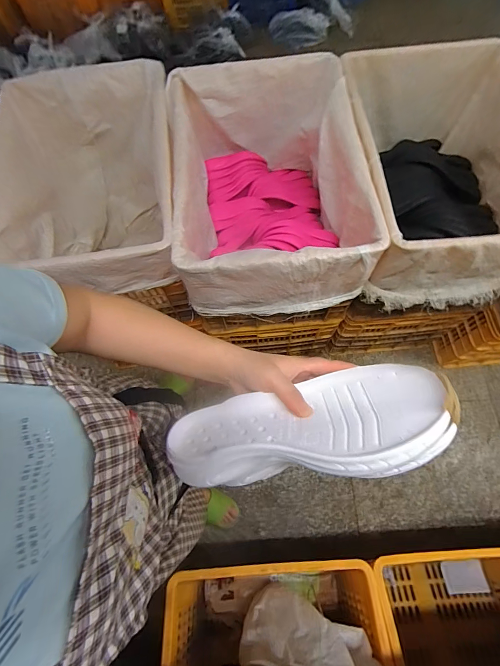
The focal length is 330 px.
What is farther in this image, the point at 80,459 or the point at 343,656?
the point at 343,656

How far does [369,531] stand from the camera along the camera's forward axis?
3.892 ft

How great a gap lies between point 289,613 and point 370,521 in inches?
22.91

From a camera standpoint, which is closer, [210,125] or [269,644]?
[269,644]

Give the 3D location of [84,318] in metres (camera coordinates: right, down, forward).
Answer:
(-0.186, -0.017, 0.366)

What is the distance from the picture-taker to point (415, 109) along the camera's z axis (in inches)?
41.50

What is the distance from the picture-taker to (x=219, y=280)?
2.391ft

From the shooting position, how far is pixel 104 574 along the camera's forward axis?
240 millimetres

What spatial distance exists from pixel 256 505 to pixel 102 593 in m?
1.131

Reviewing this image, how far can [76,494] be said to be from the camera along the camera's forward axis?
0.226m

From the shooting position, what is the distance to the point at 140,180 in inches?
45.08

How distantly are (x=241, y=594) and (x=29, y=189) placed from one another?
1407 millimetres

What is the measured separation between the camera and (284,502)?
1.232 meters

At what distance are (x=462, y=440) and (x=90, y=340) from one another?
142.1 cm

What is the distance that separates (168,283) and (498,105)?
1.050 m

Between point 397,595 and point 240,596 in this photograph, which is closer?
point 240,596

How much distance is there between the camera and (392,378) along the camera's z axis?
0.298 metres

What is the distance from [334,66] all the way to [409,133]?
376 mm

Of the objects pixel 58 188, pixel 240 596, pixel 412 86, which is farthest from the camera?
pixel 58 188

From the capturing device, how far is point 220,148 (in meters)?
1.151

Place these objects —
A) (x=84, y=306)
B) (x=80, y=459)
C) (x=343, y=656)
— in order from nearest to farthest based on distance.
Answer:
(x=80, y=459) → (x=84, y=306) → (x=343, y=656)

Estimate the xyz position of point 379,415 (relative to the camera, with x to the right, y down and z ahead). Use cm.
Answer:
(11.5, 7.3, 28.8)

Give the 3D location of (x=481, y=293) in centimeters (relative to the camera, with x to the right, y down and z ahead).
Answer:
(58.9, -10.1, 82.7)
